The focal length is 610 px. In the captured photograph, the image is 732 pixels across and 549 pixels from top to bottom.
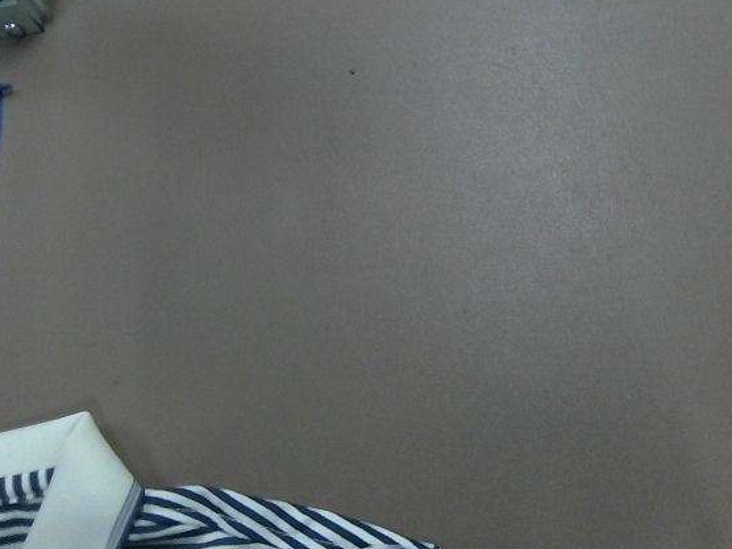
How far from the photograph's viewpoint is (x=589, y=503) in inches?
8.85

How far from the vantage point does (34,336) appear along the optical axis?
10.73 inches

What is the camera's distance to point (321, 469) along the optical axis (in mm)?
240

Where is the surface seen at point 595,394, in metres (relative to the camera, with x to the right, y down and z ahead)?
(0.089, 0.047, 0.236)

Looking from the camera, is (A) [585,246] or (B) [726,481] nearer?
(B) [726,481]

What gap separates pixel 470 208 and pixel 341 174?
0.199 feet

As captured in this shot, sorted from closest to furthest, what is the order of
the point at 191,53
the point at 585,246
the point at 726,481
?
the point at 726,481
the point at 585,246
the point at 191,53

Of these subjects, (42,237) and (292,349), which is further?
(42,237)

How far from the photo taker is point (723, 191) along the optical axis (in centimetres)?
25.4

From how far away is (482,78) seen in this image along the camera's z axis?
285 mm

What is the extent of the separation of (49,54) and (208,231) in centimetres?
14.1

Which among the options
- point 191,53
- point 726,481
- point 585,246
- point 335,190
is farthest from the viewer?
point 191,53

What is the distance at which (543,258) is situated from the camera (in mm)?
255

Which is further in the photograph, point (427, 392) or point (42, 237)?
point (42, 237)

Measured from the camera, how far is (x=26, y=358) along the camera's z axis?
0.270 meters

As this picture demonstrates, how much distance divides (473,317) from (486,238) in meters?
0.035

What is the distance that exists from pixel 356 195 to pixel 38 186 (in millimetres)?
157

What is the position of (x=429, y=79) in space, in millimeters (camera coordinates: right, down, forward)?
(30, -92, 288)

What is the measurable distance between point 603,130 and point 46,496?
0.923 ft

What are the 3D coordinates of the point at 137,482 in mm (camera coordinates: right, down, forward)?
(-92, 84, 245)

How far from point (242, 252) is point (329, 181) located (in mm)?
51

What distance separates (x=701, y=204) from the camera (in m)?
0.254

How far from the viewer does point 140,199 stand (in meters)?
0.287
